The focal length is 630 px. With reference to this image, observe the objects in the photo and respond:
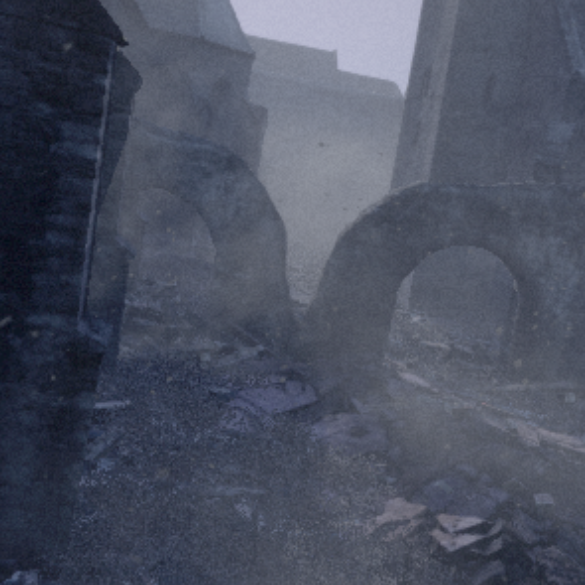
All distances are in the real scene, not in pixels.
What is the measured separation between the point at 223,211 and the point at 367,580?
7.82 meters

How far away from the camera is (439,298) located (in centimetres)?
1905

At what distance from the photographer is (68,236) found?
583cm

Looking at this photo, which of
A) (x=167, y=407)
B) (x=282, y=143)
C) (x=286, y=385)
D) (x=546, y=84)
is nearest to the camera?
(x=167, y=407)

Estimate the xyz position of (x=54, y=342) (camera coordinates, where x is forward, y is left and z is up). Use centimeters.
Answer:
(608, 213, -38)

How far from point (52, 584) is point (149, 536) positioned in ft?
3.01

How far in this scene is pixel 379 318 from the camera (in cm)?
1255

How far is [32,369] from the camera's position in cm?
611

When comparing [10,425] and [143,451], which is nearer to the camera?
[10,425]

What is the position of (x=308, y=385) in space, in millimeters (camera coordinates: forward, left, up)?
(11053, -301, -1430)

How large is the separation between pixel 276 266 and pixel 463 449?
17.9ft

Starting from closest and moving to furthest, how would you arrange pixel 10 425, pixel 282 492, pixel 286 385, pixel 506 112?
pixel 10 425
pixel 282 492
pixel 286 385
pixel 506 112

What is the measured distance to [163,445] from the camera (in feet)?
28.6

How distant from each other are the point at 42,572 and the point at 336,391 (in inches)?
213

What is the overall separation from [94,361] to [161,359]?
18.1 feet

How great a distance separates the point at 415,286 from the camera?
18.8 meters

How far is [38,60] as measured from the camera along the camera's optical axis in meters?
5.37

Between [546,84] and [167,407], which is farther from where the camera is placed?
[546,84]

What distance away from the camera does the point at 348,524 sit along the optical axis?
755 centimetres

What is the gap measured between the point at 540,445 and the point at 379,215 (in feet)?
15.5

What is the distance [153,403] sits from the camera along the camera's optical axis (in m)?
9.75

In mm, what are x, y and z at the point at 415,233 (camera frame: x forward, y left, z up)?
(12156, -2399, 1209)

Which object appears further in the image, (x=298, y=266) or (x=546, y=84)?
(x=298, y=266)
